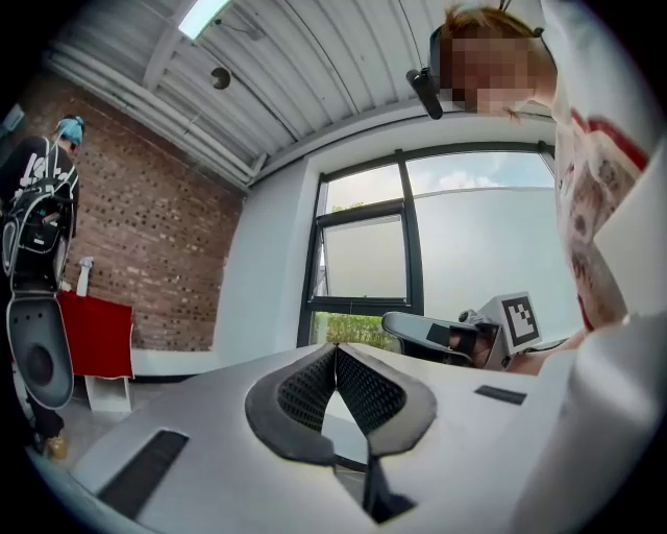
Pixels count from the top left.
Query: Camera-to-pixel <460, 194> range? Round it. Answer in a sentence.
Result: Its depth is about 1.10 m.
Query: How far away from the viewer does pixel <478, 236> sit? Round it. Answer in a sentence.
Result: That's 0.96 m.
Query: camera distance: pixel <379, 144> less than pixel <462, 185>?
Result: no
Query: For this image, determine the depth of pixel <282, 258>. Round it. Answer in a sentence.
Result: The depth is 1.31 m.
Query: Report the point-to-point distance between pixel <462, 185> and pixel <479, 246>. Round it. Tell me briefly.
Result: Straight line: 0.61 m.
Query: depth from camera for pixel <479, 246>
Round it. Answer in a sentence.
Result: It's roughly 0.94 m from the lens.
